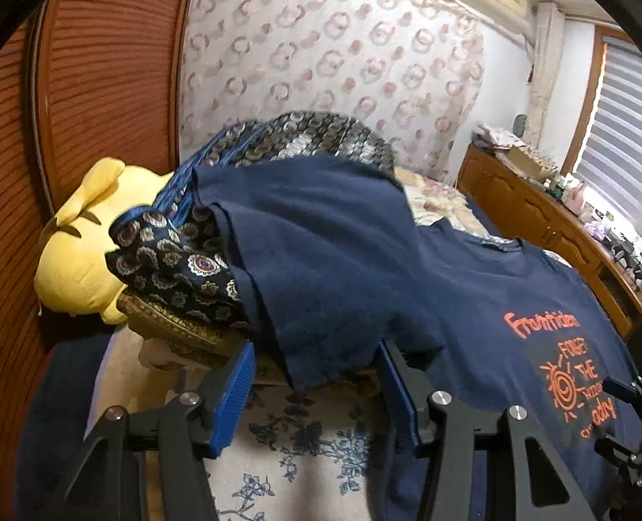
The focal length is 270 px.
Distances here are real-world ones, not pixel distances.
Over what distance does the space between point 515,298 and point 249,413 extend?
322 mm

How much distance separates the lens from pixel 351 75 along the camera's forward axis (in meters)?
1.599

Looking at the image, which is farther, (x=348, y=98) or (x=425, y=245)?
(x=348, y=98)

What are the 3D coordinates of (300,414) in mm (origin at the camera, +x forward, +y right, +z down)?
(149, -12, 96)

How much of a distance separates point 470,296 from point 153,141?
3.437 feet

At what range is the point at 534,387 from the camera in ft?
0.585

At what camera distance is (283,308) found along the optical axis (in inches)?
4.18

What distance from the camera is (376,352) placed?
104 mm

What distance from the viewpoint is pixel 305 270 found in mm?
118

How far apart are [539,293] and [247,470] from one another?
0.409 metres

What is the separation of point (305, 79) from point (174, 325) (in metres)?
1.977

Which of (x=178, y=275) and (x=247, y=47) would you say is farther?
(x=247, y=47)

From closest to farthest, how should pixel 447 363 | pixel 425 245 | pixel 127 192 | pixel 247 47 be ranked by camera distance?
pixel 447 363 < pixel 425 245 < pixel 127 192 < pixel 247 47

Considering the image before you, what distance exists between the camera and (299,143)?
9.89 inches

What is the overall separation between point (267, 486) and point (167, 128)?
117.5 centimetres

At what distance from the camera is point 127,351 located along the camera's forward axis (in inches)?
14.22

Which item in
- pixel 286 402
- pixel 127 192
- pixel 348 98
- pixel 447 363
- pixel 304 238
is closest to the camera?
pixel 304 238

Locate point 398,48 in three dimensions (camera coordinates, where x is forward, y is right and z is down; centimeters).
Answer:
(145.4, 55.6, -153.8)

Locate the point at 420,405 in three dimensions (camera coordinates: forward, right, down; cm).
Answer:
(6.5, 2.9, 4.1)

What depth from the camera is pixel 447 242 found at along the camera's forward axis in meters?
0.335

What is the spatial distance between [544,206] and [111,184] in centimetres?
196.1

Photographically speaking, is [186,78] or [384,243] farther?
[186,78]

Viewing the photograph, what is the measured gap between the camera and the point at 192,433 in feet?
0.181
